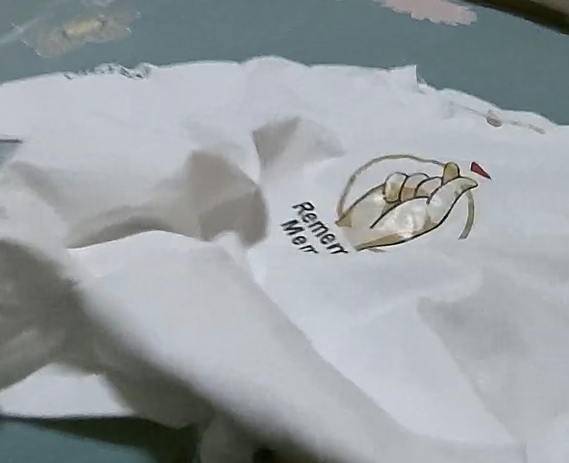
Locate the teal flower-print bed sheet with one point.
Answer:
(247, 13)

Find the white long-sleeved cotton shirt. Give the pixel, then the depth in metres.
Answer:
[500,304], 0.245 metres

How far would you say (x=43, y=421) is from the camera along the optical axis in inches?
7.85

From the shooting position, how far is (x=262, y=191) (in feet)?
1.077

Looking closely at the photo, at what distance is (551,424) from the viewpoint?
19.6 cm

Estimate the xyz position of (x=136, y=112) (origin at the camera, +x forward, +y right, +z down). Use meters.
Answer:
(0.426, -0.118, -0.100)

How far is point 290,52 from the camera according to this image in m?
0.543

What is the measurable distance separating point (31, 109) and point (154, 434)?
370 mm

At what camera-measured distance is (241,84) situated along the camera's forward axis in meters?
0.464

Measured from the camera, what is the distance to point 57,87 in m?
0.485

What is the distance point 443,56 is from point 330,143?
0.264 metres

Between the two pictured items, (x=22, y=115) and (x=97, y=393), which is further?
(x=22, y=115)

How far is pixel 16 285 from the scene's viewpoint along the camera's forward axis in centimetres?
18.6

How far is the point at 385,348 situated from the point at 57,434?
137 mm

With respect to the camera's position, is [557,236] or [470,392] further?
[557,236]

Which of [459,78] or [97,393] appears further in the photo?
[459,78]

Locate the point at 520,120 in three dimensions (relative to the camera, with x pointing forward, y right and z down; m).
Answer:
(0.412, 0.194, -0.098)

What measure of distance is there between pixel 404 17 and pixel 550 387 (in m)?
0.573

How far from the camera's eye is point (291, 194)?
1.066ft
